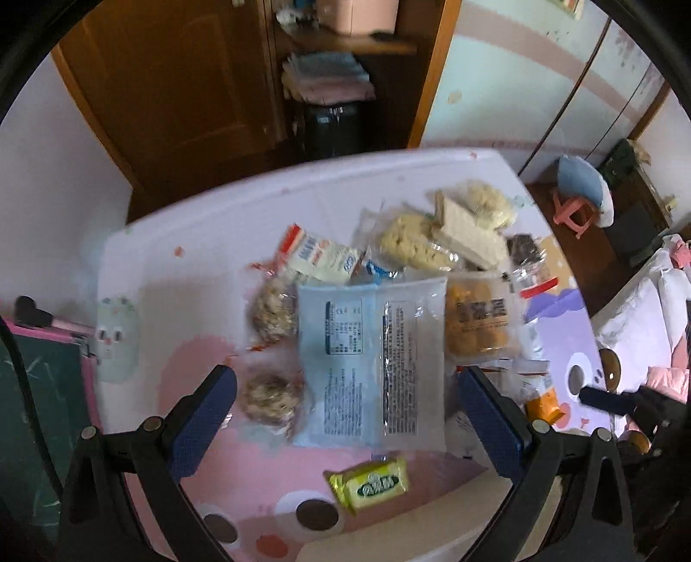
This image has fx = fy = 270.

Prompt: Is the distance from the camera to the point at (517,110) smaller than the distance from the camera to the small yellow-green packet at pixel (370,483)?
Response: no

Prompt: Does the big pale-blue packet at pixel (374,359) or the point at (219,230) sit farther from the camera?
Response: the point at (219,230)

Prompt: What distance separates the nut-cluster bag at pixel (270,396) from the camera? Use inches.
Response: 7.7 inches

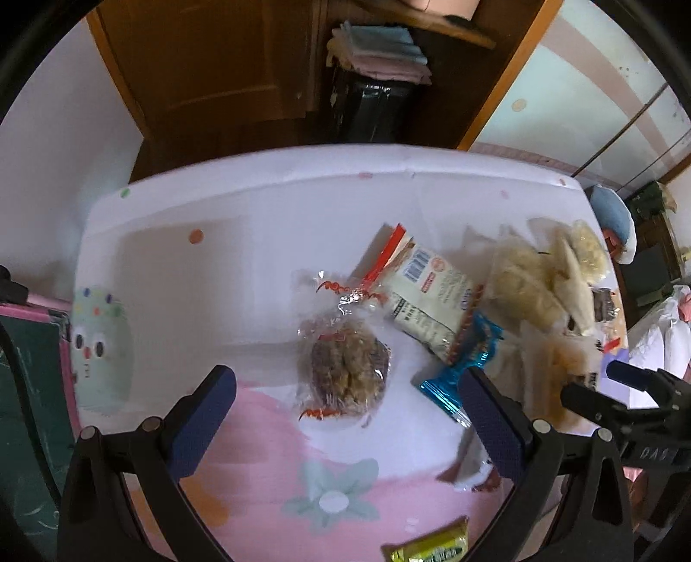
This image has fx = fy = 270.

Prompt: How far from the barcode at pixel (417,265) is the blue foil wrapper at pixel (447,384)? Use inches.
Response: 3.4 inches

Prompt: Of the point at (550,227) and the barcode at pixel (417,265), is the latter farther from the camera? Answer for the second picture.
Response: no

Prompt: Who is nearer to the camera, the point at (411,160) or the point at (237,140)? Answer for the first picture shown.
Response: the point at (411,160)

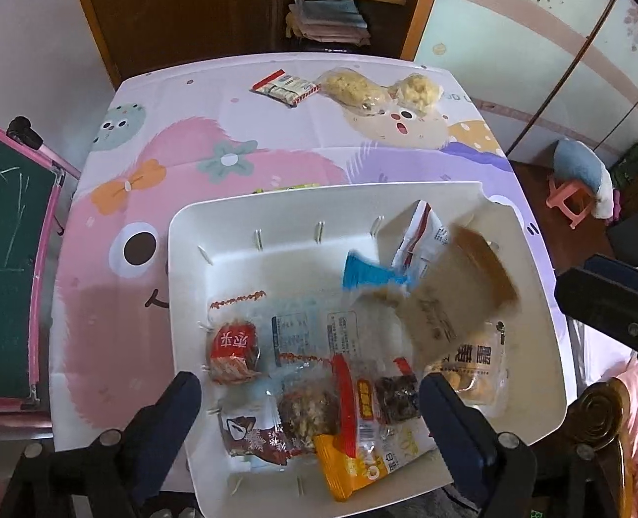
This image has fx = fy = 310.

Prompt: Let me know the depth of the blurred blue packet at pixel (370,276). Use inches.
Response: 10.3 inches

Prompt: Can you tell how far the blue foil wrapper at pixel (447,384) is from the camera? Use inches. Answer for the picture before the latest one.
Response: 6.5 inches

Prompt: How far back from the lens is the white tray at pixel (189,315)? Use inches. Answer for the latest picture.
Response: 8.6 inches

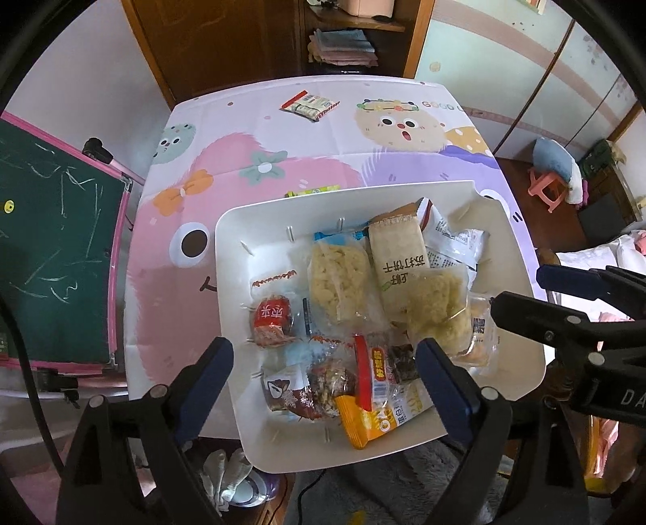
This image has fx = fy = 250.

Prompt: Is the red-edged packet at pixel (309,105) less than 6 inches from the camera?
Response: no

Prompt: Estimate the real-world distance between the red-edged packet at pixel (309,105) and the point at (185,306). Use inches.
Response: 14.9 inches

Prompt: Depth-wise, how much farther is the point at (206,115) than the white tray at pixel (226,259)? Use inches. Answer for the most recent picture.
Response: 6.4 inches

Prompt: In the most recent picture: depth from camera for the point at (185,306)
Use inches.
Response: 11.0 inches

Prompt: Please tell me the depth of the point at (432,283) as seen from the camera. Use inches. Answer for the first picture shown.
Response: 8.2 inches

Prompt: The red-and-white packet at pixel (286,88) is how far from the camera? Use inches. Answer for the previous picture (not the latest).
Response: 15.6 inches

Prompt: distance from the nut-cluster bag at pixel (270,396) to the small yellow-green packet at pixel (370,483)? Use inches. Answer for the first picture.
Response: 4.6 inches

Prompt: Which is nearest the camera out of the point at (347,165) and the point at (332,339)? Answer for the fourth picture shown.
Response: the point at (332,339)

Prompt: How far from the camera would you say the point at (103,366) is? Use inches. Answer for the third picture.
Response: 9.4 inches

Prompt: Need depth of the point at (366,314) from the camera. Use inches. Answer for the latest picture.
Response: 9.2 inches

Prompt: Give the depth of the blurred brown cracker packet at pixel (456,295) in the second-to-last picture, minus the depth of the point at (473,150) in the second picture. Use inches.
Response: -19.7 inches

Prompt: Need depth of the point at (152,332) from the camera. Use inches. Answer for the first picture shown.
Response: 9.3 inches

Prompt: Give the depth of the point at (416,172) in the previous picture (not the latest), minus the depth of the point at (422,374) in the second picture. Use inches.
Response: 7.7 inches

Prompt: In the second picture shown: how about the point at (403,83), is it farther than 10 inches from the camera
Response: yes

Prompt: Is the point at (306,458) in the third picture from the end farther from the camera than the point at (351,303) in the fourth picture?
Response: no

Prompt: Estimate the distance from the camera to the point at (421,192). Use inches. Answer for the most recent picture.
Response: 9.7 inches

